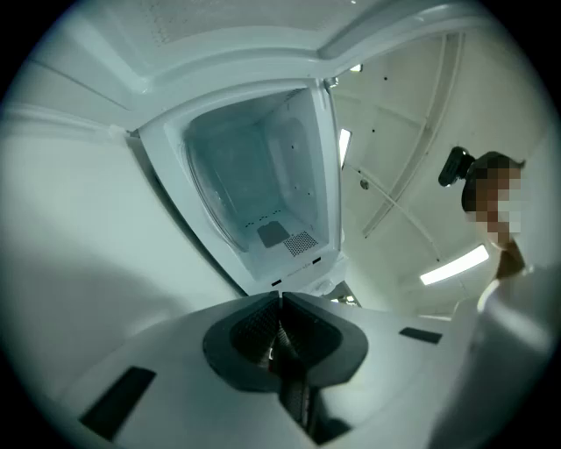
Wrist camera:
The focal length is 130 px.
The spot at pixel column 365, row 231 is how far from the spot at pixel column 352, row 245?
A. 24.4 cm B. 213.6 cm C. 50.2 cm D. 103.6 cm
C. 50.2 cm
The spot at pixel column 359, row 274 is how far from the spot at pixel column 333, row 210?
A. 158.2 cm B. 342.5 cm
B. 342.5 cm
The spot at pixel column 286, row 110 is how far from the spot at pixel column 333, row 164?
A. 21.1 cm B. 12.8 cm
B. 12.8 cm
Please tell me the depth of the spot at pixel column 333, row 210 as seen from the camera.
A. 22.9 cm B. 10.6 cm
A. 22.9 cm
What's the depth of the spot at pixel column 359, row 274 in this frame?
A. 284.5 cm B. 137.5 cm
A. 284.5 cm
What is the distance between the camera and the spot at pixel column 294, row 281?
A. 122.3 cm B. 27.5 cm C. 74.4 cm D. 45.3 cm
B. 27.5 cm
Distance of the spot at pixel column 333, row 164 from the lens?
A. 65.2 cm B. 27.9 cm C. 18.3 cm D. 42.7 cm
C. 18.3 cm
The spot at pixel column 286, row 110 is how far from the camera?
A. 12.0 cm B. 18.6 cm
B. 18.6 cm
